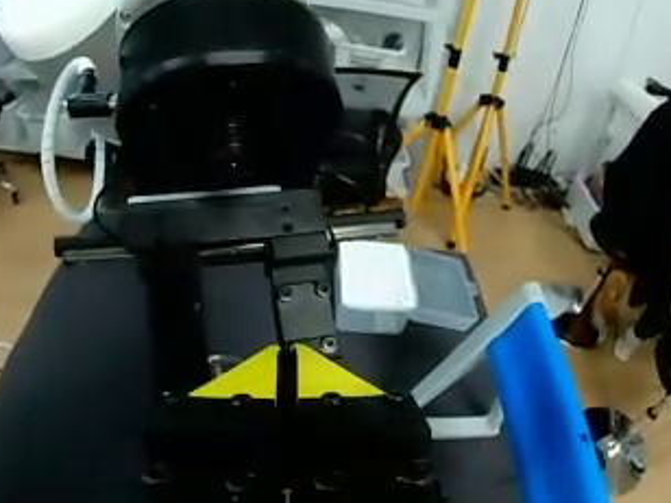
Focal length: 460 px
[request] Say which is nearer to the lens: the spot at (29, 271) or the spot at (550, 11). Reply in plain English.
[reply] Depth-wise, of the spot at (29, 271) and the spot at (550, 11), the nearer is the spot at (29, 271).
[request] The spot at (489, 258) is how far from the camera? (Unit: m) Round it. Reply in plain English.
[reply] Looking through the camera, the spot at (489, 258) is about 2.1 m away.
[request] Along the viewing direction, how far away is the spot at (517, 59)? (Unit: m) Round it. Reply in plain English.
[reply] From the viewpoint of this photo, the spot at (517, 59) is 2.2 m away.
